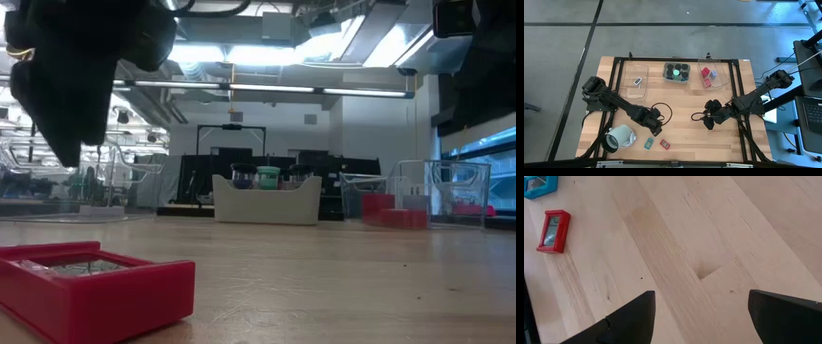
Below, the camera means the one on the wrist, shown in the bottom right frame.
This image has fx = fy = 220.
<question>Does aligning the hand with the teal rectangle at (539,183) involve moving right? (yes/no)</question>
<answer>no</answer>
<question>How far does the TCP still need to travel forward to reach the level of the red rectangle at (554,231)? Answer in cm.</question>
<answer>21.7 cm</answer>
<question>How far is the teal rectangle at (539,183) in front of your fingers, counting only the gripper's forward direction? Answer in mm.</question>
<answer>280 mm</answer>
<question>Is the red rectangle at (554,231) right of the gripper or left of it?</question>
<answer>left</answer>
